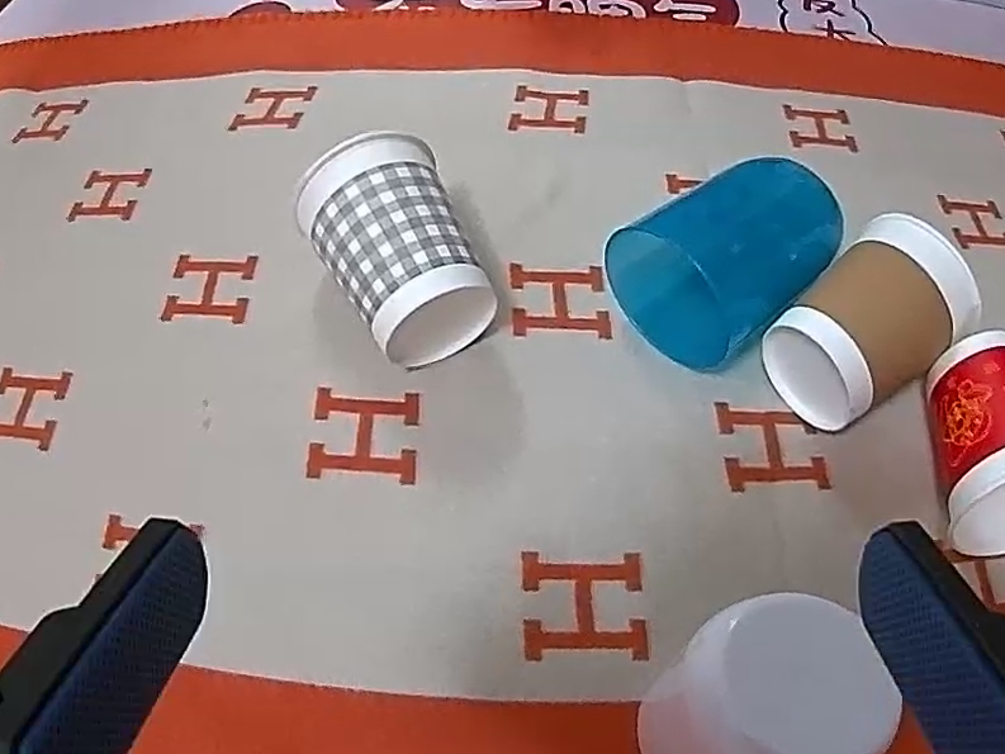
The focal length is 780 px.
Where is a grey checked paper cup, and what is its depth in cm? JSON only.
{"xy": [398, 249], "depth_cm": 30.8}
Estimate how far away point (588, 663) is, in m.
0.26
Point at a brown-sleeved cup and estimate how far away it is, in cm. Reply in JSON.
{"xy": [877, 322], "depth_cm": 29.2}
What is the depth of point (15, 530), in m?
0.28
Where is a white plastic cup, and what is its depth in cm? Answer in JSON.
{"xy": [769, 705], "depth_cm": 16.9}
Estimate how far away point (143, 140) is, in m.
0.44
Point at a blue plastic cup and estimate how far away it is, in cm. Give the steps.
Location: (725, 261)
Edge pixels: (691, 189), (769, 326)
Apparent size = √((769 - 691)² + (326 - 189)²) = 158 px
Real size ≈ 6.8 cm
Depth = focal length × real size / apparent size = 780 × 6.8 / 158 = 33.6 cm
